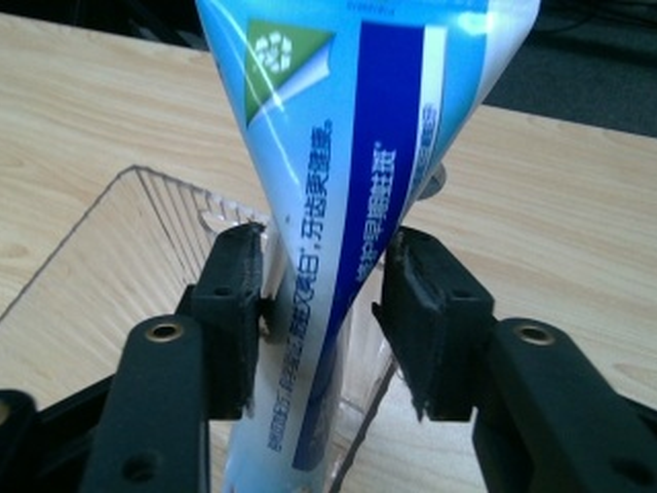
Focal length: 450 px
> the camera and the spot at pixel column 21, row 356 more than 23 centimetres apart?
no
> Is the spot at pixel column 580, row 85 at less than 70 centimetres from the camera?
no
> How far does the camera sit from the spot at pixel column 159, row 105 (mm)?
355 millimetres
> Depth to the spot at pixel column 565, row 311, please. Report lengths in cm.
24.2 centimetres
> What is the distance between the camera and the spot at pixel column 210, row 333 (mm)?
72 millimetres
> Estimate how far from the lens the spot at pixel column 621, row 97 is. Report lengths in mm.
1284 millimetres
